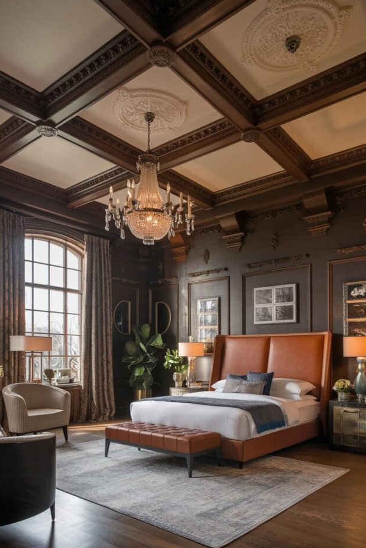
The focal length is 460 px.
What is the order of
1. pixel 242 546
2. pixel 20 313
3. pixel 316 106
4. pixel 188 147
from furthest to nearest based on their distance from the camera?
pixel 20 313 → pixel 188 147 → pixel 316 106 → pixel 242 546

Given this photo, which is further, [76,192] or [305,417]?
[76,192]

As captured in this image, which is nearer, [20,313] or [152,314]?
[20,313]

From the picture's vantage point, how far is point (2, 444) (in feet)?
9.82

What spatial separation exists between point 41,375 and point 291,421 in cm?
405

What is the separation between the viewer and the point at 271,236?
7.28m

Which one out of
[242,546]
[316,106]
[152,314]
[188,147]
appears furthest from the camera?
[152,314]

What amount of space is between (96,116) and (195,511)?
3.97m

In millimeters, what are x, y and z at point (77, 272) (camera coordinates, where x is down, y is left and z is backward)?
(-21, 1899, -8257)

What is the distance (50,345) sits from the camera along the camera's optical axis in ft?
21.3

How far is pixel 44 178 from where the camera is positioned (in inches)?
268

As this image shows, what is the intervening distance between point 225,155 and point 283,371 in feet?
10.3

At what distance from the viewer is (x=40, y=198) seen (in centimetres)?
703

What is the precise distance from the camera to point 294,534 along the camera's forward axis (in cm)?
306

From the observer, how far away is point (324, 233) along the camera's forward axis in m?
6.68

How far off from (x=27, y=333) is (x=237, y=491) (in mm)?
4485

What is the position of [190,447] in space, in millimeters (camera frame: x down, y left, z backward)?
(1652, -73, -4363)

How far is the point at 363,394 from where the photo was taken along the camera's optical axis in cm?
569

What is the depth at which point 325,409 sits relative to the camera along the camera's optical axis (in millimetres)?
6068

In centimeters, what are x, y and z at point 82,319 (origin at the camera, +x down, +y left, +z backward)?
(77, 171, -781)

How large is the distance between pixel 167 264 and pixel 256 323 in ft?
7.67

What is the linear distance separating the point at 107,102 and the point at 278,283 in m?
3.81

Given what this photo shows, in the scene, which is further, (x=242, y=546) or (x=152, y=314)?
(x=152, y=314)
